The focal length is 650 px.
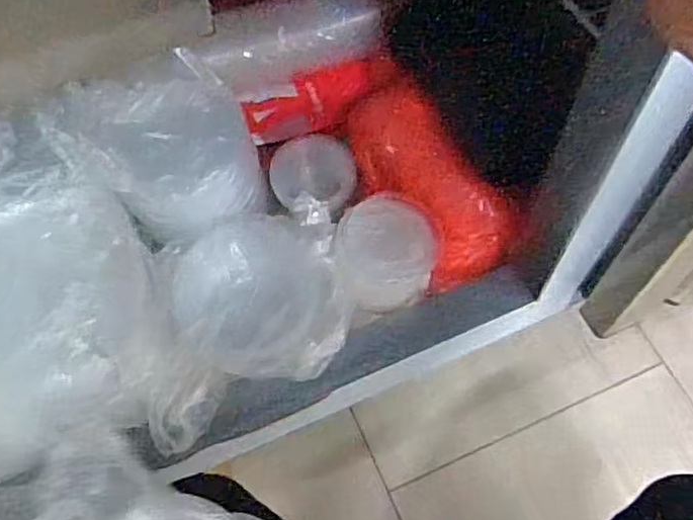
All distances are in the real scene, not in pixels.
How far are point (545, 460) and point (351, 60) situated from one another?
581 millimetres

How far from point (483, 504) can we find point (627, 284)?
35.4 cm

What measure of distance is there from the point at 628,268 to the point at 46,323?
576 millimetres

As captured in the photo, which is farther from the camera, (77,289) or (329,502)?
(329,502)

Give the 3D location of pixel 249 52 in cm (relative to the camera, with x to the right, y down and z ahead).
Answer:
(-12.3, -26.4, 83.0)

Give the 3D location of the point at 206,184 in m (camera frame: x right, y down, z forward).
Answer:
(-0.143, -0.077, 0.672)

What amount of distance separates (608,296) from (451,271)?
0.18 meters

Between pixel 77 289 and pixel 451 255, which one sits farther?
pixel 451 255

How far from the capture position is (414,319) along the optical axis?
0.72 meters

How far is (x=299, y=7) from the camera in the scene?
809 mm

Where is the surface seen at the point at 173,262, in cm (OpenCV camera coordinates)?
(-17.8, 0.3, 67.7)

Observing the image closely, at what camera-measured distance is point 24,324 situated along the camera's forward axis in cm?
54.8

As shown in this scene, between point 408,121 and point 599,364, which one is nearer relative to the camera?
point 408,121

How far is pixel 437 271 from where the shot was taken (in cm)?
71.6

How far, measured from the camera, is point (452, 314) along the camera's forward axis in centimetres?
73.0

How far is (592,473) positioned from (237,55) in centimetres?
70.5

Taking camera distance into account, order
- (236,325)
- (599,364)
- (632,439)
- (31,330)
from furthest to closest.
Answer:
(599,364) > (632,439) > (236,325) > (31,330)

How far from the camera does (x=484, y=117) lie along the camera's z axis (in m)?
0.71

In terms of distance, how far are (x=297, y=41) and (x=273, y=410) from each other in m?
0.46

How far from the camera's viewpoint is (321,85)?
33.46 inches

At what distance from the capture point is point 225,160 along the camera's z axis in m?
0.69

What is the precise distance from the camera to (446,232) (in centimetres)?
70.8

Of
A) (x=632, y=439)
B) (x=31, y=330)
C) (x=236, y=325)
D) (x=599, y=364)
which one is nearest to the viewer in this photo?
(x=31, y=330)
